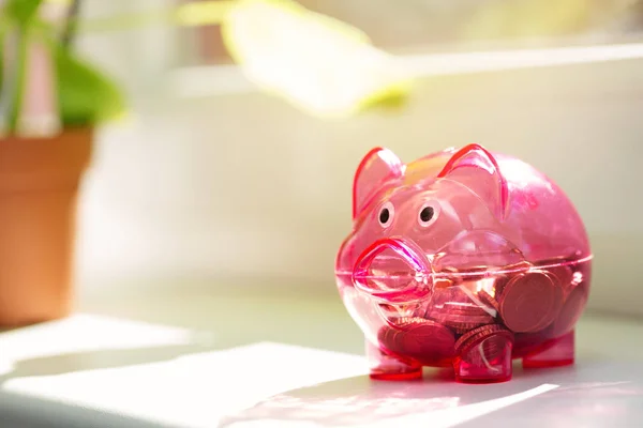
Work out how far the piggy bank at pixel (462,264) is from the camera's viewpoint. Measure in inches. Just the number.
20.6

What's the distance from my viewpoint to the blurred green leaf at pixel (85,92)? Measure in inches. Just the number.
29.4

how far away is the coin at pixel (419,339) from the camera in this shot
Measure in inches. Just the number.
21.0

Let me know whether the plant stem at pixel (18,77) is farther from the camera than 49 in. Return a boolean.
False

